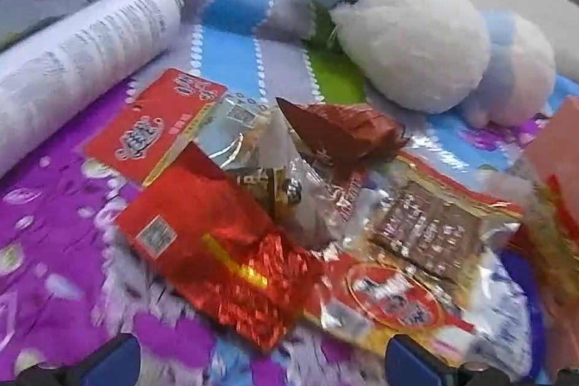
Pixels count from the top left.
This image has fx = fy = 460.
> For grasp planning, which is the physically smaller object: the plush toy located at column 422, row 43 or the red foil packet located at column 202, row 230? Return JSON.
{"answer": "red foil packet"}
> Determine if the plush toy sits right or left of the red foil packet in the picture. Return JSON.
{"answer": "right"}
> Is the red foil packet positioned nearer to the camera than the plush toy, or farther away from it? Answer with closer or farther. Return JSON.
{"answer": "closer"}
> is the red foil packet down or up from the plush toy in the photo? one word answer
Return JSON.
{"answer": "down"}
